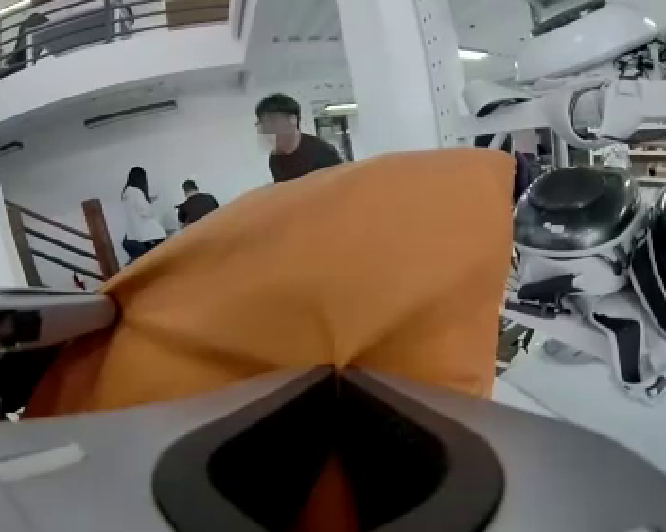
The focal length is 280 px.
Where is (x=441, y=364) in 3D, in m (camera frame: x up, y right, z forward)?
(-0.042, 0.045, 0.114)

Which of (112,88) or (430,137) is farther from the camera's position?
(112,88)

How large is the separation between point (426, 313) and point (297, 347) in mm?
56

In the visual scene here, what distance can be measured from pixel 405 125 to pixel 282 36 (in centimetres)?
283.0

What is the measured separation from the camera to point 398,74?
0.570 m

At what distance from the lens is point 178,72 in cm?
219.4

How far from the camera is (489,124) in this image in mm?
481

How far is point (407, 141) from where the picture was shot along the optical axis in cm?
62.4

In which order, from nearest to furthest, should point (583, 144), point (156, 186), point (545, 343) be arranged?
point (583, 144) < point (545, 343) < point (156, 186)

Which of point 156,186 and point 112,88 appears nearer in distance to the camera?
point 112,88

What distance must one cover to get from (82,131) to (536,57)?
4.359 m

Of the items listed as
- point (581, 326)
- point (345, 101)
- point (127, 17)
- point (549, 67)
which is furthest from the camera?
point (345, 101)

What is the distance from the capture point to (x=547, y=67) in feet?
1.176

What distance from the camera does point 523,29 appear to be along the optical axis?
2449 mm

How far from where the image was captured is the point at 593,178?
476mm

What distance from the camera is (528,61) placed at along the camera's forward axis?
40.4 centimetres

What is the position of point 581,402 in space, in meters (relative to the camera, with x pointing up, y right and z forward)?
(-0.435, 0.735, 0.660)

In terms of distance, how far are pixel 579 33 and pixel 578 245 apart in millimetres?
399

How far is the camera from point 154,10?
2032mm

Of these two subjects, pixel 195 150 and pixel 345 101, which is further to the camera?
pixel 345 101

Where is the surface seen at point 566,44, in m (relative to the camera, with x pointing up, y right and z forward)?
(0.375, 0.414, 0.317)

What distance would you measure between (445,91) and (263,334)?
0.688 m

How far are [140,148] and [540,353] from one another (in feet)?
13.938
